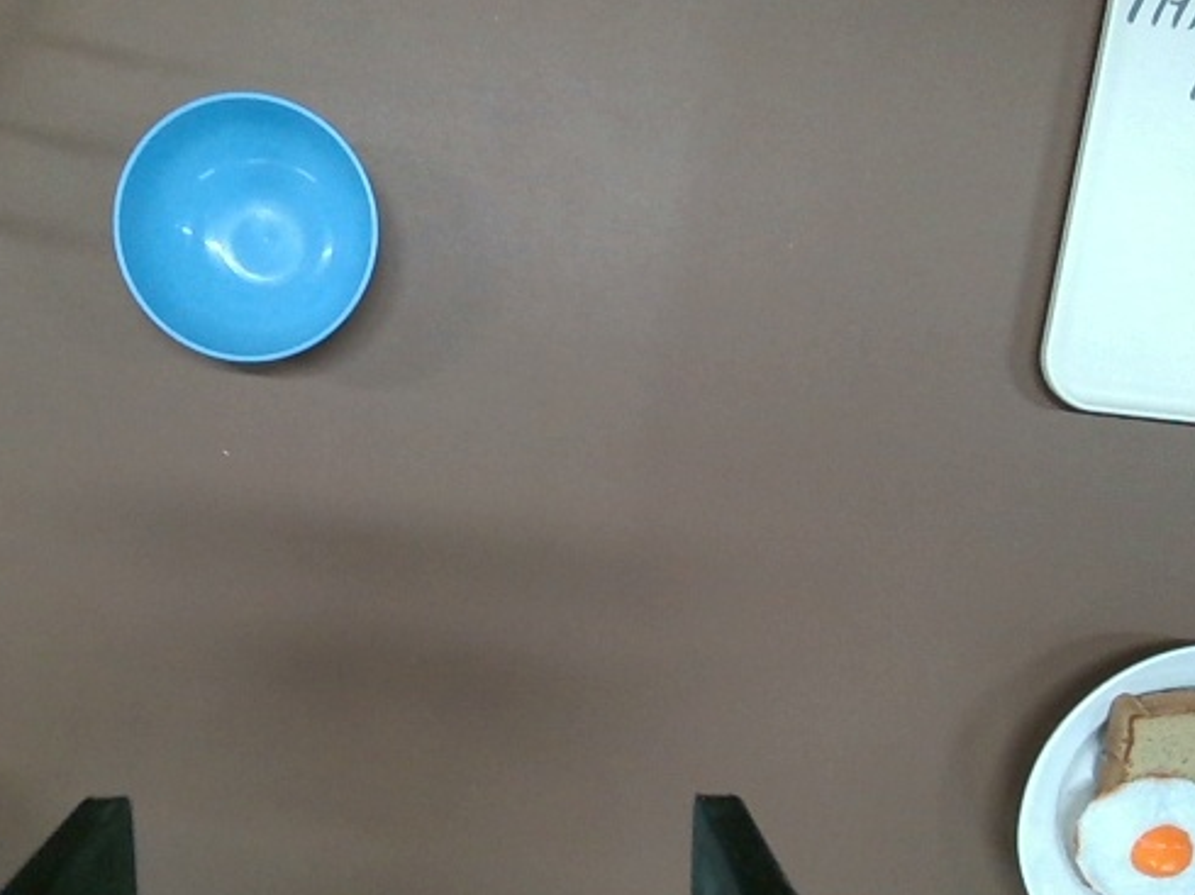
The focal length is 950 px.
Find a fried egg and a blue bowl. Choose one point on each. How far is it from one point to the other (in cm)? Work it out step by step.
Fried egg: at (1159, 837), depth ≈ 55.4 cm
Blue bowl: at (242, 198), depth ≈ 51.2 cm
Gap in the image plane ≈ 64.5 cm
Depth gap = 55.4 - 51.2 = 4.2 cm
Straight-line distance = √(gap in the image plane² + depth gap²) = √(64.5² + 4.2²) = 64.6 cm
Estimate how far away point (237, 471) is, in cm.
54.7
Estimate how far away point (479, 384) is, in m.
0.543
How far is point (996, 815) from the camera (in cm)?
58.8
